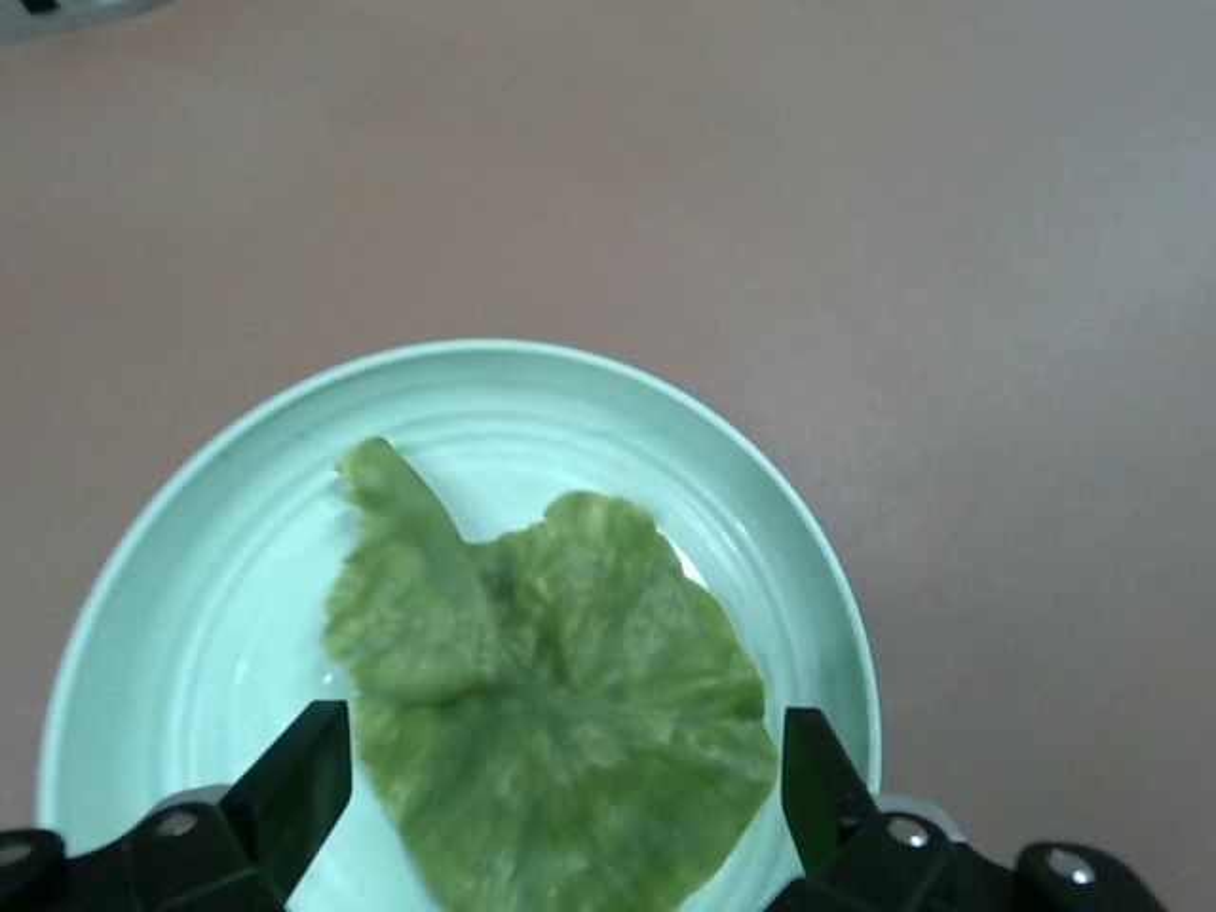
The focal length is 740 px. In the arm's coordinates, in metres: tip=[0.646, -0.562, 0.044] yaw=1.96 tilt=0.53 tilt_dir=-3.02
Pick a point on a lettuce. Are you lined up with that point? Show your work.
Lettuce: pixel (544, 684)
Spot straight below the gripper: (556, 751)
Gap right in the image ≈ -0.004 m
Gap up in the image ≈ 0.018 m
Image right, in the arm's axes = (cos(yaw), sin(yaw)) = (cos(1.96), sin(1.96)) = (-0.379, 0.925)
Image up, in the arm's axes = (-sin(yaw), cos(yaw)) = (-0.925, -0.379)
Move = gap right * image right + gap up * image up = -0.004 * (-0.379, 0.925) + 0.018 * (-0.925, -0.379) = (-0.015, -0.011) m
Target = tip + move = (0.646, -0.562) + (-0.015, -0.011) = (0.631, -0.573) m
Length of the move = sqrt((-0.015)^2 + (-0.011)^2) = 0.019 m
Lined up (within 0.02 m)? 0.019 < 0.02, so yes
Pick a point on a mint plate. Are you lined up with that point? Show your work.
Mint plate: pixel (760, 513)
Spot straight below the gripper: (556, 751)
Gap right in the image ≈ 0.065 m
Gap up in the image ≈ 0.073 m
Image right, in the arm's axes = (cos(yaw), sin(yaw)) = (cos(1.96), sin(1.96)) = (-0.379, 0.925)
Image up, in the arm's axes = (-sin(yaw), cos(yaw)) = (-0.925, -0.379)
Move = gap right * image right + gap up * image up = 0.065 * (-0.379, 0.925) + 0.073 * (-0.925, -0.379) = (-0.092, 0.032) m
Target = tip + move = (0.646, -0.562) + (-0.092, 0.032) = (0.554, -0.530) m
Length of the move = sqrt((-0.092)^2 + 0.032^2) = 0.097 m
Lined up (within 0.02 m)? 0.097 >= 0.02, so no
